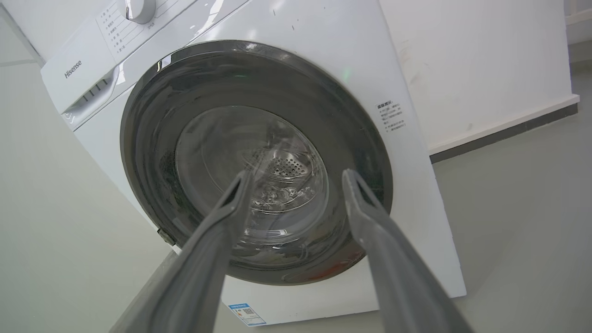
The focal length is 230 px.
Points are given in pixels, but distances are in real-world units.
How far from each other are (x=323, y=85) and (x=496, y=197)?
29.83 inches

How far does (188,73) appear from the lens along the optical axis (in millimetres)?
341

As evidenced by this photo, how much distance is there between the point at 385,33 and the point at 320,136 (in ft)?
0.53

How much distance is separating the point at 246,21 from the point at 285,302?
27.32 inches

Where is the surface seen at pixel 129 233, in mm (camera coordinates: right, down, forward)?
(-960, 405, 1325)

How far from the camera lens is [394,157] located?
376 millimetres

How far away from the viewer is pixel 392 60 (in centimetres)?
31.2

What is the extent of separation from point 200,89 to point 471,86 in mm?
937

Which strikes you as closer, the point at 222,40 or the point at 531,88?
the point at 222,40

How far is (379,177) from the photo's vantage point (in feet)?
1.14

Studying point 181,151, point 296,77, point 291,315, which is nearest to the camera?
point 296,77

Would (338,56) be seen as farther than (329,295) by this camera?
No

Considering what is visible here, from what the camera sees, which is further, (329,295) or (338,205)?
(329,295)

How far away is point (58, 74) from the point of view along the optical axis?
1.429ft

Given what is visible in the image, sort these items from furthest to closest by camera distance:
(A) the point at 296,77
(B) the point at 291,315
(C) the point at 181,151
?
(B) the point at 291,315
(C) the point at 181,151
(A) the point at 296,77

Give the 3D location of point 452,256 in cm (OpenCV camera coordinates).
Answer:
(32.8, 19.1, 46.5)

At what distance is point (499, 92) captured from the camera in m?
0.82

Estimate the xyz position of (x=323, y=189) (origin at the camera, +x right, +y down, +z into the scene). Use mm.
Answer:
(56, 49, 444)

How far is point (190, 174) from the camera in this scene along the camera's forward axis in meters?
0.49

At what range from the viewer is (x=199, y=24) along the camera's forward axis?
0.36 metres

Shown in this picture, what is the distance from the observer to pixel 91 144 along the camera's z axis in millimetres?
473

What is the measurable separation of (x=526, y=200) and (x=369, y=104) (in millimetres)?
676

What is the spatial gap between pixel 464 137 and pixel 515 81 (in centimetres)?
24.8
